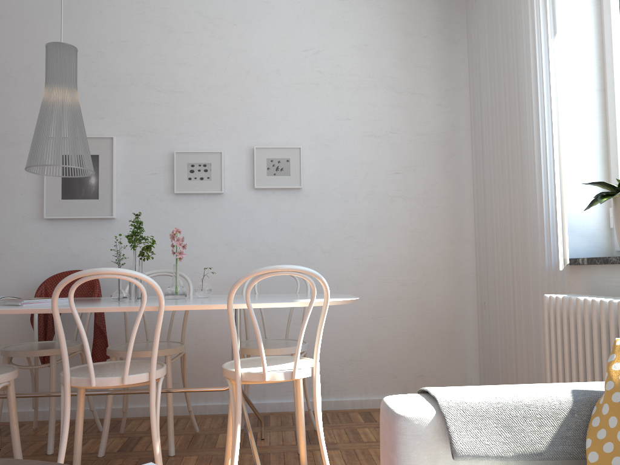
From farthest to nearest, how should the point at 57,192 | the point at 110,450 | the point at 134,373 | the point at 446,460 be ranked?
the point at 57,192, the point at 110,450, the point at 134,373, the point at 446,460

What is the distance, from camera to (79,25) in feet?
11.5

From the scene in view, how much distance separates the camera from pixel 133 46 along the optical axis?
3514 millimetres

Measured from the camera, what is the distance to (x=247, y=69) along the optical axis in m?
3.56

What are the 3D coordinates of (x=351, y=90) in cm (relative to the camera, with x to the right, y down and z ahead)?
(28, -102, 361)

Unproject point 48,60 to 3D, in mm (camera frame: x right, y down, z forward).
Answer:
(-1189, -827, 2443)

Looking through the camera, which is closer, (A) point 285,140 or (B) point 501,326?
(B) point 501,326

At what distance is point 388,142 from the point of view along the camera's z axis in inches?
142

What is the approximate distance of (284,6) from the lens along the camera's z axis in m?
3.61

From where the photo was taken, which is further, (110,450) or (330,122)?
(330,122)

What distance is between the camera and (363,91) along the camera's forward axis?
11.9 ft

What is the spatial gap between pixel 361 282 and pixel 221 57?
69.0 inches

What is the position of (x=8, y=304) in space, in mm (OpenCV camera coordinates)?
(-1256, 260, 2234)

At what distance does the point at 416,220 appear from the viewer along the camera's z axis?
3593mm

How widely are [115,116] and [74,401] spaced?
5.99 ft

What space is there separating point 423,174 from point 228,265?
143 cm

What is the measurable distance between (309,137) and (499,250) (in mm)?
1409

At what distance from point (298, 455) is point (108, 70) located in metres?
2.65

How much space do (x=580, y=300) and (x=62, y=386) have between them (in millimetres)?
2000

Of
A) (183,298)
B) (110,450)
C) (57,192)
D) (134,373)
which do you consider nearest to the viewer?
(134,373)

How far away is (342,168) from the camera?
357 cm

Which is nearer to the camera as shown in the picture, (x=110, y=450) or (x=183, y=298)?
(x=183, y=298)

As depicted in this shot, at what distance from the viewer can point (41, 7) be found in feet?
11.4
